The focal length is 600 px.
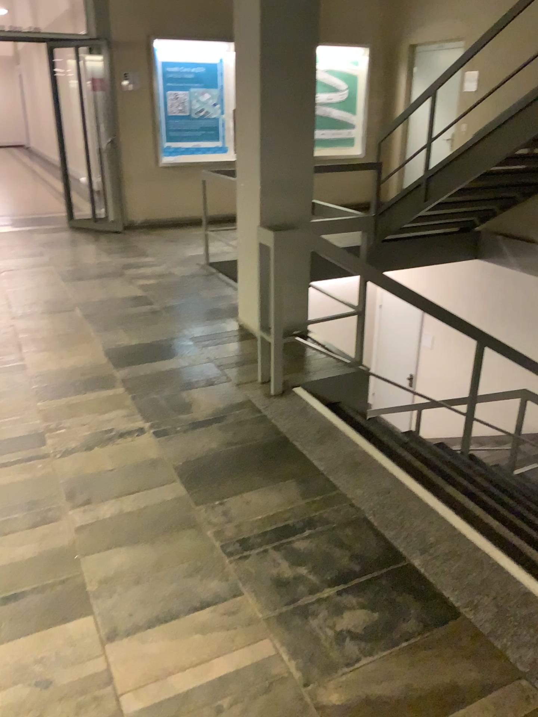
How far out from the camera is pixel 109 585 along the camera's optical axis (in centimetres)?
197

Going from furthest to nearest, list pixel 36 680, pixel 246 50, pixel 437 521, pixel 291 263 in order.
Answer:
1. pixel 246 50
2. pixel 291 263
3. pixel 437 521
4. pixel 36 680

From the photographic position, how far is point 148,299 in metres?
4.84

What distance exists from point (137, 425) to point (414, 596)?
1.59 metres

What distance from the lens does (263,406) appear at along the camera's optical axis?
10.4ft

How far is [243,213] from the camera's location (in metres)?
3.75

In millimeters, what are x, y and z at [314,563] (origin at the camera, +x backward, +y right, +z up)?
(-2078, 160, -741)

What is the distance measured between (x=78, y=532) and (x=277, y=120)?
2534 mm

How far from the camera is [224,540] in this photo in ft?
7.17

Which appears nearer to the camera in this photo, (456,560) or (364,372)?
(456,560)

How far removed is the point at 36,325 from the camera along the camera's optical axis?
169 inches

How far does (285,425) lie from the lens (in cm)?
297

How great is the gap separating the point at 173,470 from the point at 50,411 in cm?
90

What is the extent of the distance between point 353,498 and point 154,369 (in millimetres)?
1638

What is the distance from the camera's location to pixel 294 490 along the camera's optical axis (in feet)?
8.10

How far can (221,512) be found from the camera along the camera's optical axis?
7.65 ft

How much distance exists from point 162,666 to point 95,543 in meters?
0.61

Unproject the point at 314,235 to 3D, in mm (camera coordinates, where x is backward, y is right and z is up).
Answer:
(-3156, 244, 612)

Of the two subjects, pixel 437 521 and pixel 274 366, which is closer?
pixel 437 521

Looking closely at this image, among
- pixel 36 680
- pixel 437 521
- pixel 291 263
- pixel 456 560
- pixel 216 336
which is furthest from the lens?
pixel 216 336

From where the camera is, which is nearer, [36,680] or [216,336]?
[36,680]

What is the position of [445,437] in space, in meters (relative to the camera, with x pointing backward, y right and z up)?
(-4.26, 1.27, -0.62)

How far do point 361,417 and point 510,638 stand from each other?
180 centimetres
